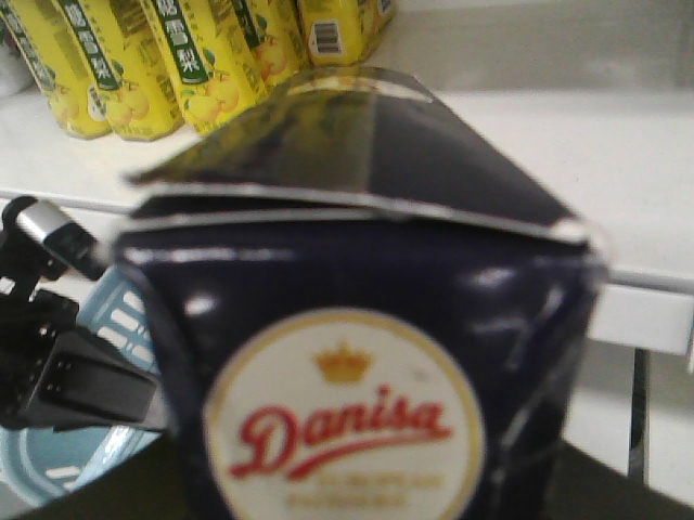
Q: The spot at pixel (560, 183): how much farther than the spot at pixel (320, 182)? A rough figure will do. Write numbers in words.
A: Two hundred thirty-five millimetres
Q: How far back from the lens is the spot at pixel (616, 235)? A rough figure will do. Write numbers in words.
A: Two hundred sixty-three millimetres
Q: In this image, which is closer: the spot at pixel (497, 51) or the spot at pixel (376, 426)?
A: The spot at pixel (376, 426)
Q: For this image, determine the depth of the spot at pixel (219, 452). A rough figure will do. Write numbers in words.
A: Seventy-one millimetres
